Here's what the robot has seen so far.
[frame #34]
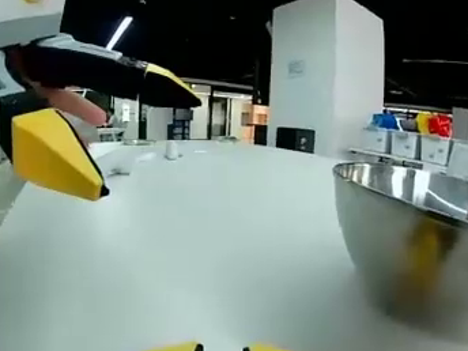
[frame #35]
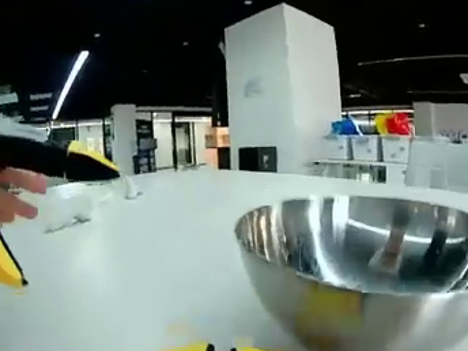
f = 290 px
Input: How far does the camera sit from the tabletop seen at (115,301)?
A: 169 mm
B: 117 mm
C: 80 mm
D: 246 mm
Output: D
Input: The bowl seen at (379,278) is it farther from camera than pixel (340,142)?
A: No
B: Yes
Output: A
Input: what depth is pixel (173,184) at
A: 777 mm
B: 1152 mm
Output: B
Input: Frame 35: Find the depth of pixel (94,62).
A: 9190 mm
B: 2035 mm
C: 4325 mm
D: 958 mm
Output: C
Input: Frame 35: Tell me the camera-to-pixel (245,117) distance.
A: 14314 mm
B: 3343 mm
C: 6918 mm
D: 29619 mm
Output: B
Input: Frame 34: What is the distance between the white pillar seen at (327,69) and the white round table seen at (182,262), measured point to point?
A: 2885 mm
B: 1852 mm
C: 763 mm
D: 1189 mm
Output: A
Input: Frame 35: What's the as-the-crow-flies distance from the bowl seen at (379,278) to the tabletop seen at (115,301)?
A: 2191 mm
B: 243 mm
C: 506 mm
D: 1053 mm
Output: B
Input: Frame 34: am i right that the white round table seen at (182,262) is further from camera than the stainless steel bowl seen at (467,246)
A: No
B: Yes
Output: B
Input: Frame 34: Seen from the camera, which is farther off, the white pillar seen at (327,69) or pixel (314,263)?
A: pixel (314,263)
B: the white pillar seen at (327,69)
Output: B
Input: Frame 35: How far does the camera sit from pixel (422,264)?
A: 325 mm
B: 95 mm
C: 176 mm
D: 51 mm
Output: C
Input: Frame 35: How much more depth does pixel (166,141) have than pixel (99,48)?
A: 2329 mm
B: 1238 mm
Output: A
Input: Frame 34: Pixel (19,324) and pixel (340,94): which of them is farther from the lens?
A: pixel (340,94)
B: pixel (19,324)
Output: A
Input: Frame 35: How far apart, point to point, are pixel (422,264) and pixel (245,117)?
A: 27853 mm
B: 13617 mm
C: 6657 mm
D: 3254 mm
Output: D
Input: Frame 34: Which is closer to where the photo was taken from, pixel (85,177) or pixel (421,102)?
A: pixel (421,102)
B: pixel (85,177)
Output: B
